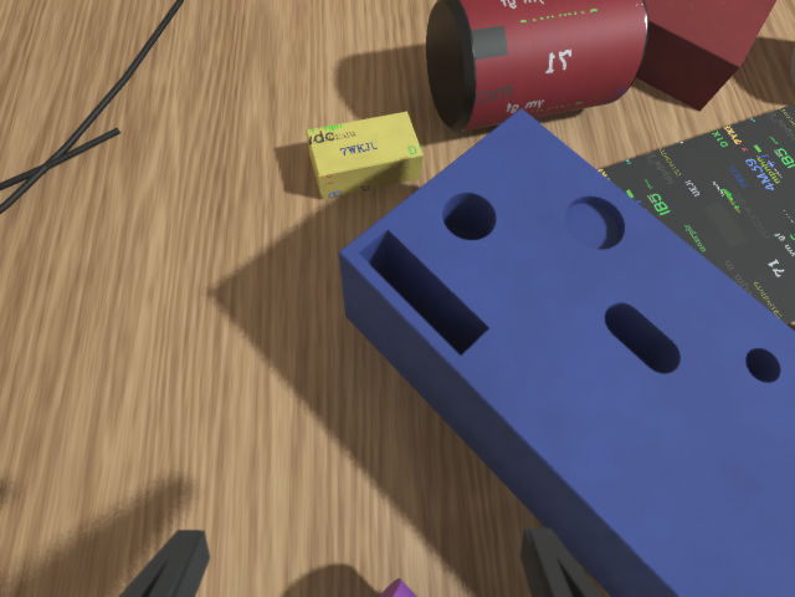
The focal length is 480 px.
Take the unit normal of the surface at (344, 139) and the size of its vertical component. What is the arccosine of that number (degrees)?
0°
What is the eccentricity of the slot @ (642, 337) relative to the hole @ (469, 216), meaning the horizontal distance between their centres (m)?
0.082m
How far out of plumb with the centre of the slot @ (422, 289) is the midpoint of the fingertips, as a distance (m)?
0.085m
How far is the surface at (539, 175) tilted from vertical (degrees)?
90°
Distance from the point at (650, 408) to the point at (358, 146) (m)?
0.197m
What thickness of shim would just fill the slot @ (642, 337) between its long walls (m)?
0.015m
